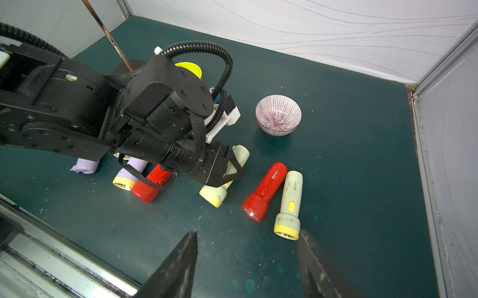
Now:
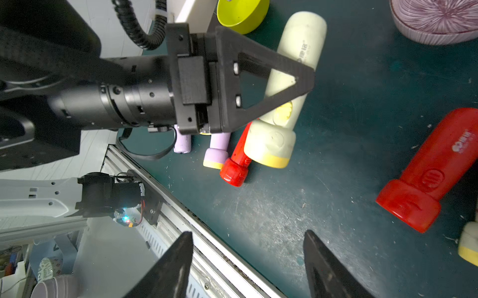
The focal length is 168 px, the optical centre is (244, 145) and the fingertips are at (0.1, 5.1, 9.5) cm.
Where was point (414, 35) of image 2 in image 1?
[264, 129]
